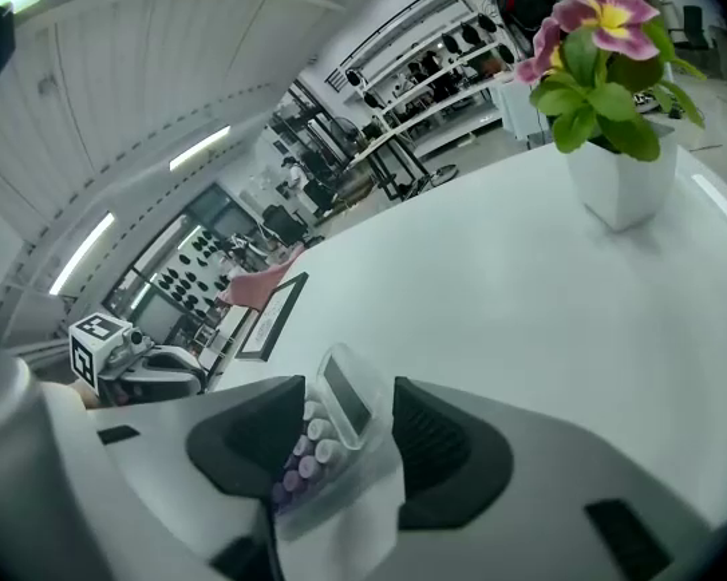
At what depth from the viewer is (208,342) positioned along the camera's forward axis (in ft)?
10.886

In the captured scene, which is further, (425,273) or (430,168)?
(430,168)

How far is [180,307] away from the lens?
3.132m

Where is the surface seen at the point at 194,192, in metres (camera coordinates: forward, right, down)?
(3.289, -3.656, -2.111)

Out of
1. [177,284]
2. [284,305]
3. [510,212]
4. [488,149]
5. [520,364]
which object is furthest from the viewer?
[177,284]

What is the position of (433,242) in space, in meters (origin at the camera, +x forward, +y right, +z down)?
(0.232, 0.084, -0.056)

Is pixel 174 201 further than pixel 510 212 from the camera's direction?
Yes

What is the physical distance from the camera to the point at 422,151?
264.6 centimetres

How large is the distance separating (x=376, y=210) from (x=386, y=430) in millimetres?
2909

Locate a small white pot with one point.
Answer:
(620,177)

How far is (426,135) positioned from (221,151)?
14.056ft

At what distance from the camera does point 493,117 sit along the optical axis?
1.877 meters

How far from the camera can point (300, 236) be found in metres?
3.519

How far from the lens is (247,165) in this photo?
3.895 metres

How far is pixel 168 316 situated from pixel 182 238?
1.612 m

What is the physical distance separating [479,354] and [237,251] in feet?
13.351

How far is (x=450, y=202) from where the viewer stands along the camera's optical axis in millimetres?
256

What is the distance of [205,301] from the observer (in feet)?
11.462
